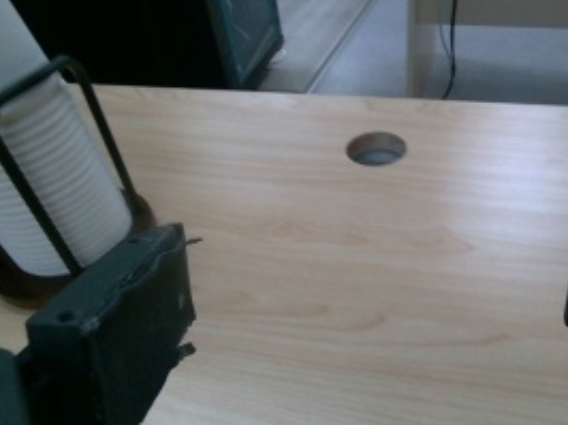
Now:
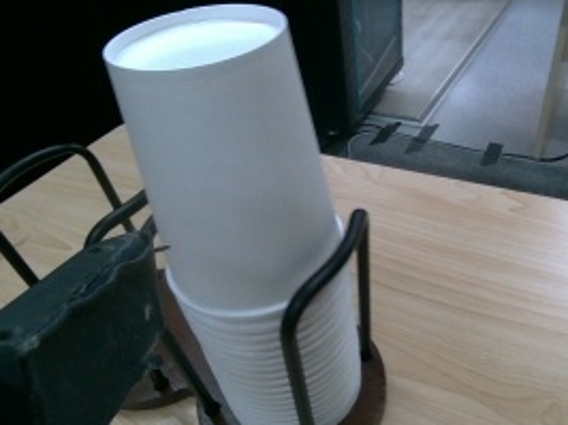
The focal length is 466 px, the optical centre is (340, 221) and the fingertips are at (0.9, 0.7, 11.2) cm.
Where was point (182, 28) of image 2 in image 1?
out of view
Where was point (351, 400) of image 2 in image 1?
[113, 235]
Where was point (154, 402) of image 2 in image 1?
out of view
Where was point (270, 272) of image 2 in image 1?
out of view
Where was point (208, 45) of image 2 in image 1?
out of view
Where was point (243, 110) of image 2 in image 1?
out of view
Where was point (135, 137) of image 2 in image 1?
out of view
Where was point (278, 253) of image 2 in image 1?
out of view
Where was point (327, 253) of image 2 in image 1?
[23, 72]
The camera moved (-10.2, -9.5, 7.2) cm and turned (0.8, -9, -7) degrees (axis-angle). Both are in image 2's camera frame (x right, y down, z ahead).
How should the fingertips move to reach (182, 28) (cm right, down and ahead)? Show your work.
Same point in image 1: out of view, so can't triangulate
Estimated depth ≈ 15.1 cm
Right of the camera = (x - centre x) × depth / focal length = (182 - 340) × 15.1 / 466 = -5.1 cm
Down from the camera = (y - centre y) × depth / focal length = (28 - 221) × 15.1 / 466 = -6.3 cm
From the fingertips = (right, down, depth) - fingertips = (-5.1, -6.3, 15.1) - (0.9, 0.7, 11.2) = (-6.0, -7.0, 3.9) cm
Would closing now pinch that exact spot? no
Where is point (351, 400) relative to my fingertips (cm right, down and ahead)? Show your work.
Same point in image 1: (113, 235)
Lens distortion: small
Corrected for the turn = (113, 235) rotated by (-0.8, 9, 7) degrees = (197, 219)
Parallax in y = 219 - 400 = -181 px
Pixels from centre = 219 - 221 = -2 px
Depth = (focal length × move down - pixels from centre × move ahead) / parallax = (466 × (-9.5) - (-2) × 7.2) / (-181) = (-4427 - (-14.4)) / (-181) = -4412.6 / (-181) = 24.4 cm
Right of the camera = (x - centre x) × depth / focal length = (351 - 340) × 24.4 / 466 = 0.6 cm
Down from the camera = (y - centre y) × depth / focal length = (400 - 221) × 24.4 / 466 = 9.4 cm
From the fingertips = (right, down, depth) - fingertips = (0.6, 9.4, 24.4) - (0.9, 0.7, 11.2) = (-0.3, 8.7, 13.2) cm
Would closing now pinch that exact spot? no
